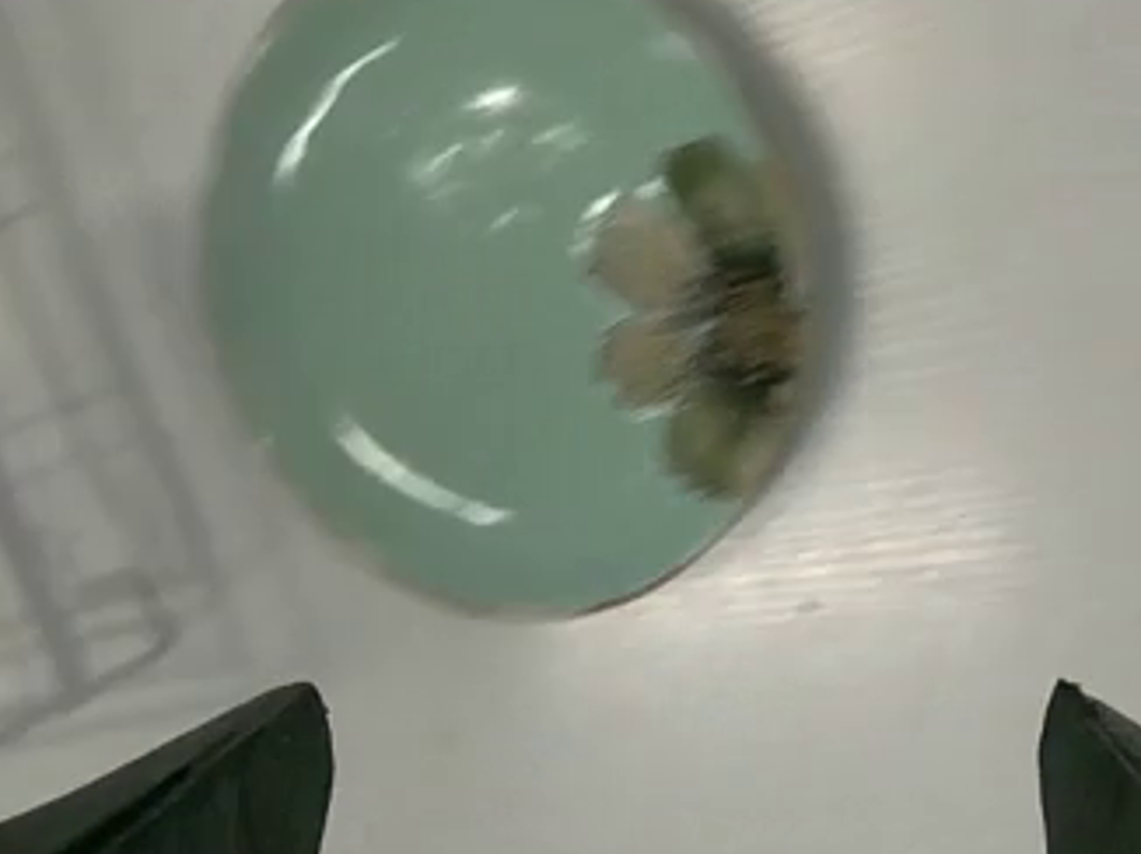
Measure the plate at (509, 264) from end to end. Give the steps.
True span ≈ 19.9 cm
Edges: (274, 13), (759, 498)
Span in the image = sqrt((759 - 274)^2 + (498 - 13)^2) = 686 px
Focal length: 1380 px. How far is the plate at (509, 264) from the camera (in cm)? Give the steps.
Depth = focal length * true span / span in the image = 1380 * 19.9 / 686 = 40.0 cm
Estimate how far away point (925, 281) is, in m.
0.377
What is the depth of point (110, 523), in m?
0.507
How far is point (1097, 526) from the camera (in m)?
0.381
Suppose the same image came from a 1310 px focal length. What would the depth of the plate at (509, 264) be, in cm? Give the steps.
Depth = focal length * true span / span in the image = 1310 * 19.9 / 686 = 38.0 cm
